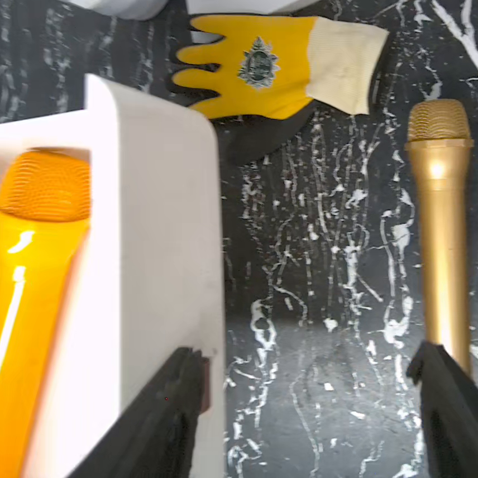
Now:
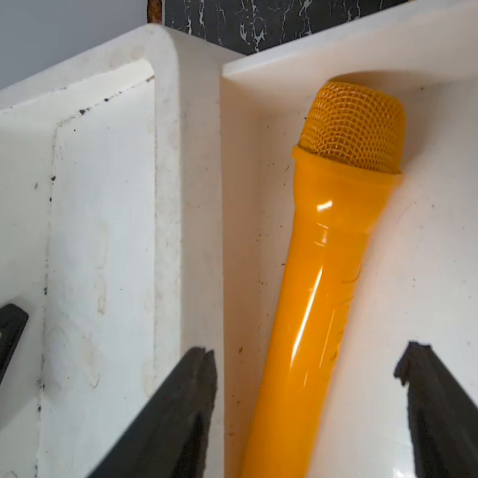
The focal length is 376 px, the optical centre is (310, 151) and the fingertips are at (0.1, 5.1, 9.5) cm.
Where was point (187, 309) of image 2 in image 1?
out of view
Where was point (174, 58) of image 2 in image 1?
out of view
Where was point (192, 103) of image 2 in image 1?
out of view
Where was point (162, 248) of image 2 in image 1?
out of view
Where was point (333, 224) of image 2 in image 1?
[25, 262]
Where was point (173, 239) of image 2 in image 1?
out of view
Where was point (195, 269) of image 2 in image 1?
out of view
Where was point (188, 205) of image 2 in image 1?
out of view
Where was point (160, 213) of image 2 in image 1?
out of view
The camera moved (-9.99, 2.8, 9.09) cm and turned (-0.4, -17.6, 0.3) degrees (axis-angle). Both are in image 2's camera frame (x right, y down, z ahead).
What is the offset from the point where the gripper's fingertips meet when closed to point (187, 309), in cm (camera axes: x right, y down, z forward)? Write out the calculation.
In image 1: out of view, so can't triangulate
Estimated depth ≈ 13.5 cm
Right of the camera ≈ -4.4 cm
Down from the camera ≈ 5.3 cm
From the fingertips = (right, down, depth) − fingertips = (-4.4, 5.3, 13.5) − (0.1, 5.1, 9.5) = (-4.5, 0.2, 4.0) cm
Would closing now pinch that exact spot? no
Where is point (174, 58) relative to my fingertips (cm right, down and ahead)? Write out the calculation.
In image 1: out of view, so can't triangulate
Estimated depth ≈ 14.8 cm
Right of the camera ≈ -5.3 cm
Down from the camera ≈ -3.4 cm
From the fingertips = (right, down, depth) − fingertips = (-5.3, -3.4, 14.8) − (0.1, 5.1, 9.5) = (-5.4, -8.5, 5.3) cm
Would closing now pinch that exact spot? no
